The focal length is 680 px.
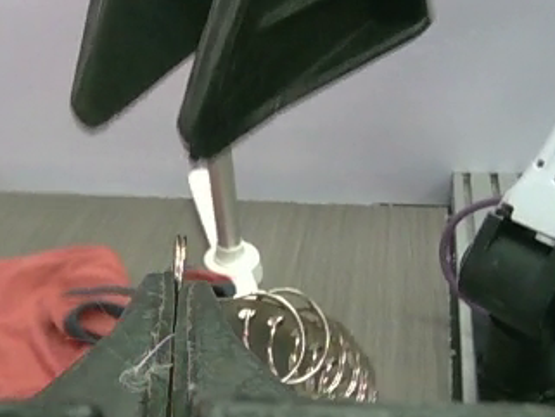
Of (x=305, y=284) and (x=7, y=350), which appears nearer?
(x=7, y=350)

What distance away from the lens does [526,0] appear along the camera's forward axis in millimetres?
709

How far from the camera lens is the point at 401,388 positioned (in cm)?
56.9

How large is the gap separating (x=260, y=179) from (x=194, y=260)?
0.186m

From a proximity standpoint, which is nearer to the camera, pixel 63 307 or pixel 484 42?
pixel 63 307

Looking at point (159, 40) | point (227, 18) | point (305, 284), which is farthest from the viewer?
point (305, 284)

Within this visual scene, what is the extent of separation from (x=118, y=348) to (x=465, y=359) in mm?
532

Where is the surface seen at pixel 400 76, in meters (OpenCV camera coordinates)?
(0.132, -0.144, 0.771)

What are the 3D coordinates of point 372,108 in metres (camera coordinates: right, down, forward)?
(0.106, -0.114, 0.796)

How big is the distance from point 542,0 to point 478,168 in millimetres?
197

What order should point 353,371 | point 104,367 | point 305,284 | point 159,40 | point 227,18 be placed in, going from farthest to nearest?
point 305,284, point 353,371, point 159,40, point 227,18, point 104,367

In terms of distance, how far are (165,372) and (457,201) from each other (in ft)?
2.379

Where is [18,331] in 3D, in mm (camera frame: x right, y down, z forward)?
(-238, 113, 596)

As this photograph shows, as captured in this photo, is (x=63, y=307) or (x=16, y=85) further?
(x=16, y=85)

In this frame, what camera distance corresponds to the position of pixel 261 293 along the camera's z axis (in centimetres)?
64.6

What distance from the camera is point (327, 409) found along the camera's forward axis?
0.118 feet

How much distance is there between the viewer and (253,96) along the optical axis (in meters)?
0.176

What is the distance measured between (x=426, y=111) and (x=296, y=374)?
0.365m

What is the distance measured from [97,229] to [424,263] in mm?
370

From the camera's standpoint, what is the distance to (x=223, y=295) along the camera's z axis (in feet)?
2.089

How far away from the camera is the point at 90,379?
8.5 centimetres

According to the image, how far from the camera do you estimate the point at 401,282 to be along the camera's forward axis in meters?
0.678

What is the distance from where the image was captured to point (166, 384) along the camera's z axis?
0.282 ft
